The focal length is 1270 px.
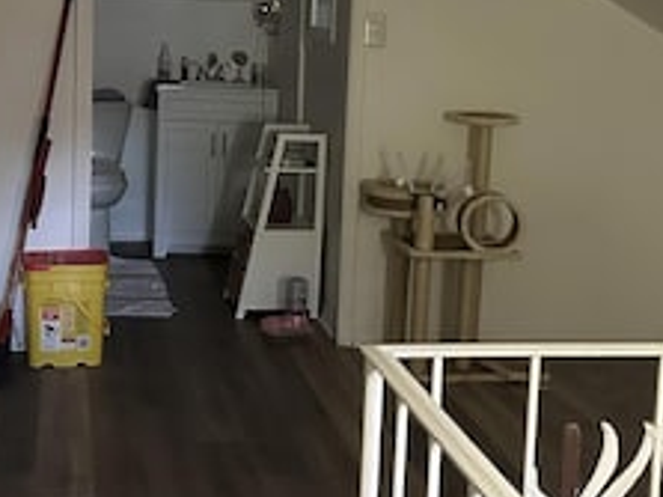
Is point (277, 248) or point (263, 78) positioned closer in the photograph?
point (277, 248)

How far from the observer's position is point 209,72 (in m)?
6.76

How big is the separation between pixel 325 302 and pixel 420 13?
128 centimetres

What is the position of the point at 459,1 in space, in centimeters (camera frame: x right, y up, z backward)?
(48, 93, -477)

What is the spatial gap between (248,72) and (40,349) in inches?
107

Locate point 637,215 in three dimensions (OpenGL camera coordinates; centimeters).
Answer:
(121, 13, -502)

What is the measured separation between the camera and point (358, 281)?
494 centimetres

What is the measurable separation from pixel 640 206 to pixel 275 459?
209cm

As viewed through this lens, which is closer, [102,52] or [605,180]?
[605,180]

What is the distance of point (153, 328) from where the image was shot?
200 inches

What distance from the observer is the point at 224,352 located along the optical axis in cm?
475

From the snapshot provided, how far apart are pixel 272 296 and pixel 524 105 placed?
1.31m

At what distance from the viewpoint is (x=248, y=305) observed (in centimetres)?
527

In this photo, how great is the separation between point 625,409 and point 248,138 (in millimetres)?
2835

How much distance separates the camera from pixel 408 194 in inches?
182

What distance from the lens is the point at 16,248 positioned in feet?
15.0

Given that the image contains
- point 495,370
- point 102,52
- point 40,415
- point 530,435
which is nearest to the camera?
point 530,435

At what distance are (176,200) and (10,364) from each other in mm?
2208

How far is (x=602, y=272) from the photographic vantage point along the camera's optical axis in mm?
5047

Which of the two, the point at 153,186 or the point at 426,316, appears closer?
the point at 426,316

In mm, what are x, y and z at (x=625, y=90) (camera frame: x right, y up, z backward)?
(1143, 613, -4911)

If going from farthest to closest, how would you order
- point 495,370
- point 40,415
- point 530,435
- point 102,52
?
point 102,52
point 495,370
point 40,415
point 530,435

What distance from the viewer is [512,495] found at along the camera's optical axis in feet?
4.67
